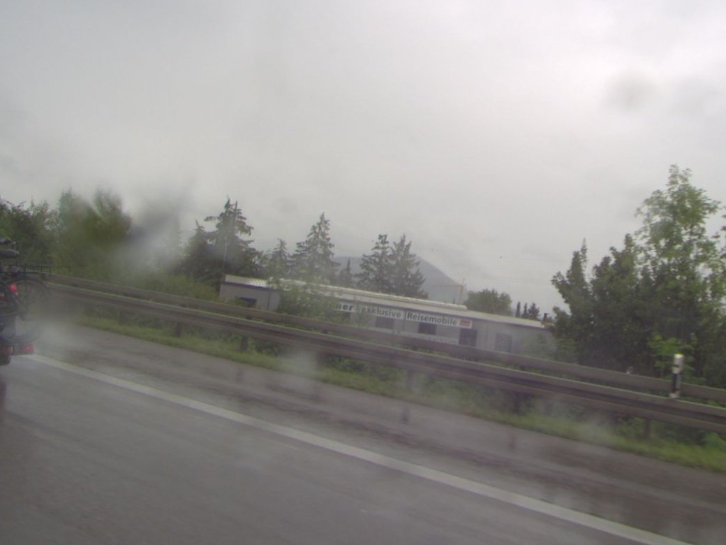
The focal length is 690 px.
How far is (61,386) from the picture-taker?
726cm

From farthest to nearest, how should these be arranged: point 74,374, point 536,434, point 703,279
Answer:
point 703,279 → point 536,434 → point 74,374

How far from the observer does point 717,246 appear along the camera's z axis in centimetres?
1487

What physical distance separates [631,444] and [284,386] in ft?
16.2

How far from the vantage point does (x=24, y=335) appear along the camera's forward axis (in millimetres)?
7055

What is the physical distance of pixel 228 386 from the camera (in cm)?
969

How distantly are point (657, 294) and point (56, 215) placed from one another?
1271 inches

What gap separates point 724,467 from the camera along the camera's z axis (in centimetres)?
744

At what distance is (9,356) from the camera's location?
6891mm

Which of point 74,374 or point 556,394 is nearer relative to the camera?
point 74,374

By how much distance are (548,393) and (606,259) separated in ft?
37.2

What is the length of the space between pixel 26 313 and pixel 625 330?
14742 mm

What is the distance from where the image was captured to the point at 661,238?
15.7 m

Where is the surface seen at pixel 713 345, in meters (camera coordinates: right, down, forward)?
(8.01, 1.59, 14.70)

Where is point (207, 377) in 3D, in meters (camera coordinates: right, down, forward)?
(-2.18, 1.47, 10.36)

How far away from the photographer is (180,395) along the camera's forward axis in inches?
329

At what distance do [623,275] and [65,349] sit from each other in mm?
15884

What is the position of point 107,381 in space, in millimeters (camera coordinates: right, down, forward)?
(-2612, 1106, 7655)

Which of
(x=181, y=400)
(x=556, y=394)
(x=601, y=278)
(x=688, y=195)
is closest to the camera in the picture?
(x=181, y=400)

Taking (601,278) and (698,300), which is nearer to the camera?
(698,300)

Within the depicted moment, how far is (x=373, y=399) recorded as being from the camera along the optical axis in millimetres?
10071

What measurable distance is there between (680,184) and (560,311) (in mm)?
5918

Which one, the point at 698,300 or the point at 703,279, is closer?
the point at 703,279
